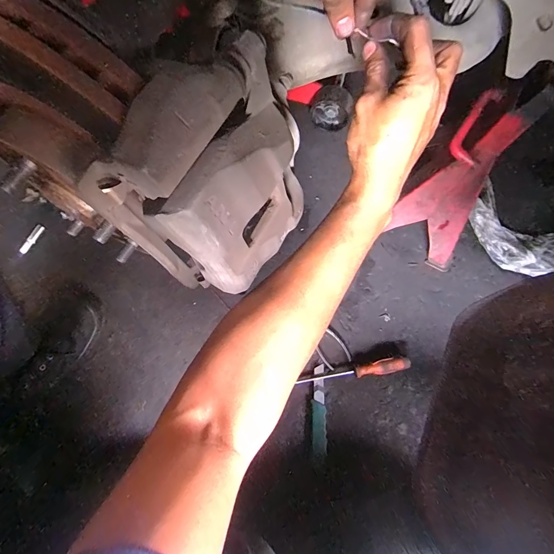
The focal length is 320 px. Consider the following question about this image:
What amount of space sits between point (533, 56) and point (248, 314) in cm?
40.4

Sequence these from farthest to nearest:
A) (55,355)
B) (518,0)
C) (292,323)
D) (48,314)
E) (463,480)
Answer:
(48,314), (55,355), (463,480), (518,0), (292,323)

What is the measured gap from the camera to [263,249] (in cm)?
27.0

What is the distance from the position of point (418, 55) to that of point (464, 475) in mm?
533

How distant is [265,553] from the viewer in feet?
0.979

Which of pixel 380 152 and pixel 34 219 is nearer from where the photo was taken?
pixel 380 152

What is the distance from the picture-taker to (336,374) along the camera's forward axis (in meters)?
0.616

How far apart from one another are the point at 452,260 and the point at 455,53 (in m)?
0.506

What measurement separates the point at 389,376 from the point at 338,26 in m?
0.565

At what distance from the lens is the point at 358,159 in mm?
284

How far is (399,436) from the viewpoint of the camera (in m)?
0.586

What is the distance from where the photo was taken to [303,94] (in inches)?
29.89

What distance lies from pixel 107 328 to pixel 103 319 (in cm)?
1.9

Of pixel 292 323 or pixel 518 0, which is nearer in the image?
pixel 292 323

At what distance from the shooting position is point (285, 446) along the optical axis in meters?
0.589

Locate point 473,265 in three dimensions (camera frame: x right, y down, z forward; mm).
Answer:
(423, -25, 698)

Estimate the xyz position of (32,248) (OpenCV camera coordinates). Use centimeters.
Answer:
(-49.4, -5.8, 65.6)

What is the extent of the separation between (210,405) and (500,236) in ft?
2.356

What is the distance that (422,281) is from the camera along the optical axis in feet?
2.265

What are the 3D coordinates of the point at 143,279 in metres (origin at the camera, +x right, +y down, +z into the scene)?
(-0.271, 0.005, 0.657)

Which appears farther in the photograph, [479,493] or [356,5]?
[479,493]

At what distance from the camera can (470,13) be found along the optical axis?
405mm

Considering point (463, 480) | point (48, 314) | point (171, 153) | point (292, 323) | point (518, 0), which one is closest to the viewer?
point (171, 153)
